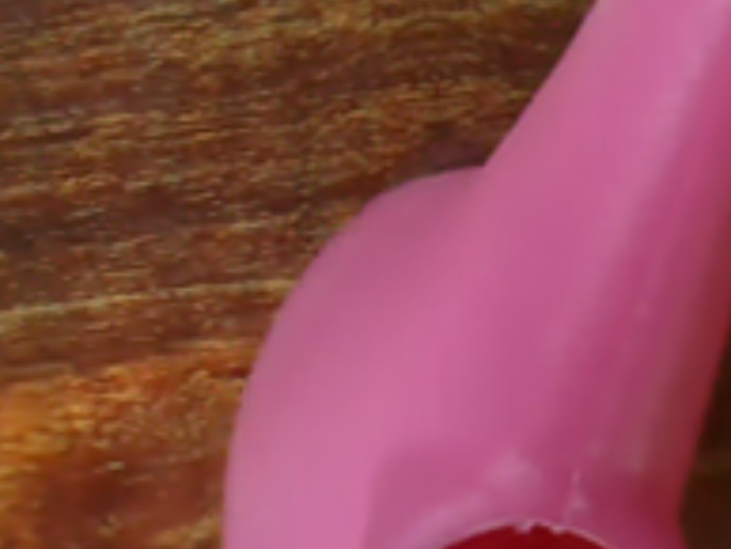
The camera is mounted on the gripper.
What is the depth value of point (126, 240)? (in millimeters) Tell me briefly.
The camera sees point (126, 240) at a depth of 495 millimeters.
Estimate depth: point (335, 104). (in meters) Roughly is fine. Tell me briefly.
The depth of point (335, 104) is 0.49 meters.
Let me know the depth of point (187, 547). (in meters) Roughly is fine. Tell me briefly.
Along the camera's viewing axis, point (187, 547) is 0.50 meters out.
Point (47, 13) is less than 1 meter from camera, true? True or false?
True
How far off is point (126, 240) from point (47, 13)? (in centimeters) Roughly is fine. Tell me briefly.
Taking depth into account, point (47, 13) and point (126, 240) are 7 centimeters apart.
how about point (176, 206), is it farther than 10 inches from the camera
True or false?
True
